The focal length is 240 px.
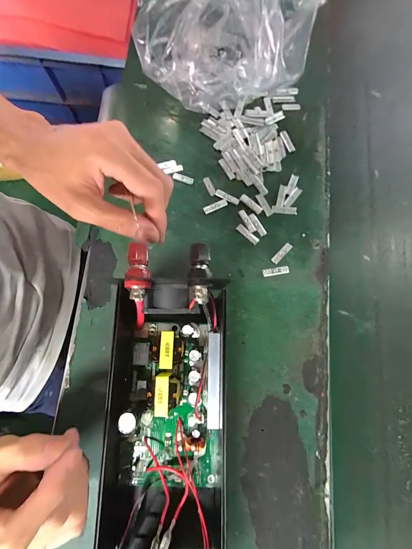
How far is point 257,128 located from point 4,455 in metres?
0.408

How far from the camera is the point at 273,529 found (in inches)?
8.85

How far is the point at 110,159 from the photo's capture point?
171 millimetres

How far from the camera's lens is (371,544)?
0.769 meters

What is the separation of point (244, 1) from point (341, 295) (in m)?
1.008

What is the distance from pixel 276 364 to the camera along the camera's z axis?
0.264 meters

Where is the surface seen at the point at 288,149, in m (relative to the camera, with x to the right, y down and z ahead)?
(0.106, -0.159, 0.322)

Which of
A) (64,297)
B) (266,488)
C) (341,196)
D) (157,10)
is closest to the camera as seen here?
(266,488)

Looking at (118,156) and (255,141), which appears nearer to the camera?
(118,156)

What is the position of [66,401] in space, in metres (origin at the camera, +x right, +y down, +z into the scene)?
(-0.146, 0.133, 0.247)

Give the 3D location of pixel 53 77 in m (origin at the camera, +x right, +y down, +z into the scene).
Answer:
(-0.327, -0.421, 0.531)

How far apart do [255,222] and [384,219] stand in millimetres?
1014

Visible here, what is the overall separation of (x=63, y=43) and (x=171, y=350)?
715 mm

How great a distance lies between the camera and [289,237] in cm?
29.6

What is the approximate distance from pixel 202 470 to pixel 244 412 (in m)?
0.066

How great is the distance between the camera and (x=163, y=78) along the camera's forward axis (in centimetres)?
30.9

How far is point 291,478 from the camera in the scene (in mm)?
239

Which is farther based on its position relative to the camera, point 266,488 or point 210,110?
point 210,110

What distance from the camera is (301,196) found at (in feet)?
1.015

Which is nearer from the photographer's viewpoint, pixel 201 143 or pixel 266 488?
pixel 266 488

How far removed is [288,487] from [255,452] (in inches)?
1.77

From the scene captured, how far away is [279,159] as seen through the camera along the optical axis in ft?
1.044

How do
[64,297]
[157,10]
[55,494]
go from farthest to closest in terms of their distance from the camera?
1. [64,297]
2. [157,10]
3. [55,494]
